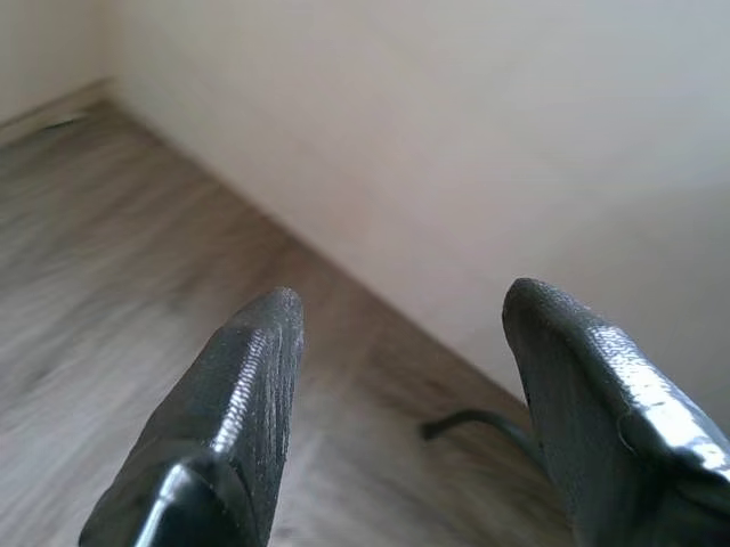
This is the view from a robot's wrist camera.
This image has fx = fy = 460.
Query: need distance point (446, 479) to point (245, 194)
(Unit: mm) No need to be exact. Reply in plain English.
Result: Taking depth into account, point (446, 479) and point (245, 194) are 679 millimeters apart.
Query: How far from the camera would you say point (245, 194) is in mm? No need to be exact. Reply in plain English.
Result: Judging by eye, point (245, 194) is 954 millimeters from the camera.
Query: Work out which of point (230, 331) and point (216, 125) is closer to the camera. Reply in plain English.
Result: From the camera's viewpoint, the closer of point (230, 331) and point (216, 125) is point (230, 331).
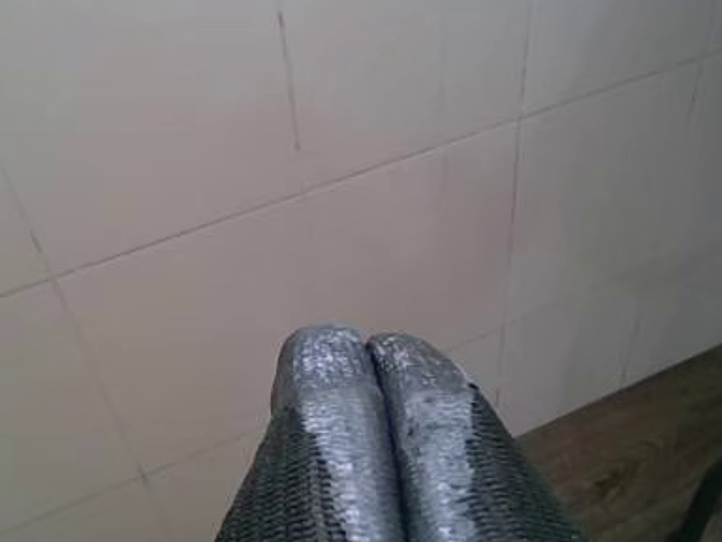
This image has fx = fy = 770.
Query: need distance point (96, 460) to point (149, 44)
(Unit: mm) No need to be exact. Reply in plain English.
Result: Taking depth into account, point (96, 460) and point (149, 44) are 363 millimeters apart.
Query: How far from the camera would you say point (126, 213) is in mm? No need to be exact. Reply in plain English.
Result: Judging by eye, point (126, 213) is 513 millimeters from the camera.
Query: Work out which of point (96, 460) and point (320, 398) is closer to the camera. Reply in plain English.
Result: From the camera's viewpoint, the closer of point (96, 460) and point (320, 398) is point (320, 398).
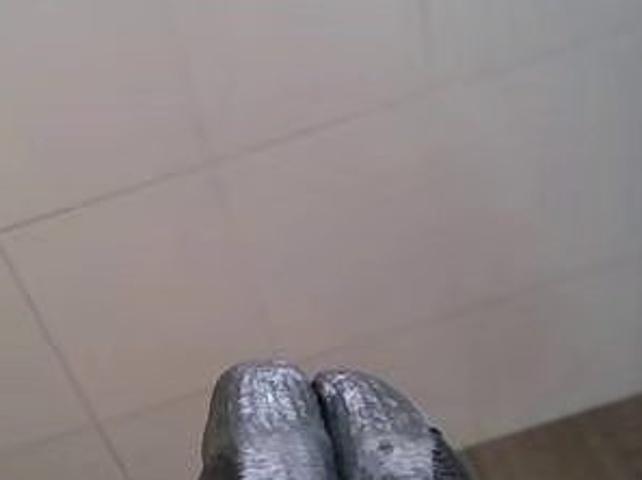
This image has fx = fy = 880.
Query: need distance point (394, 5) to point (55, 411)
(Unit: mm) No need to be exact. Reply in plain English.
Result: Taking depth into account, point (394, 5) and point (55, 411) are 485 millimeters apart.
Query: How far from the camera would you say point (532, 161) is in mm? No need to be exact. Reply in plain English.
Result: Judging by eye, point (532, 161) is 811 millimeters from the camera.
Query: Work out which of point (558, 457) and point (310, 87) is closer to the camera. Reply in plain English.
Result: From the camera's viewpoint, the closer of point (558, 457) and point (310, 87) is point (310, 87).
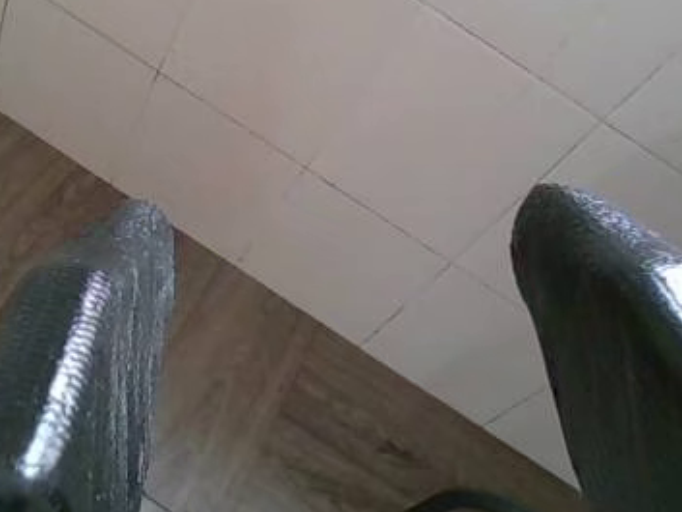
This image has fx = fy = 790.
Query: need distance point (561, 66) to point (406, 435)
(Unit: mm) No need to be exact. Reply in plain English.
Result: Taking depth into account, point (561, 66) and point (406, 435) are 508 millimeters apart.
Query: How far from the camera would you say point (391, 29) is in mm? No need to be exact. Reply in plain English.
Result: Judging by eye, point (391, 29) is 715 millimeters from the camera.
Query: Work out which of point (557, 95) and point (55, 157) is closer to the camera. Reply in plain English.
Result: From the camera's viewpoint, the closer of point (557, 95) and point (55, 157) is point (557, 95).
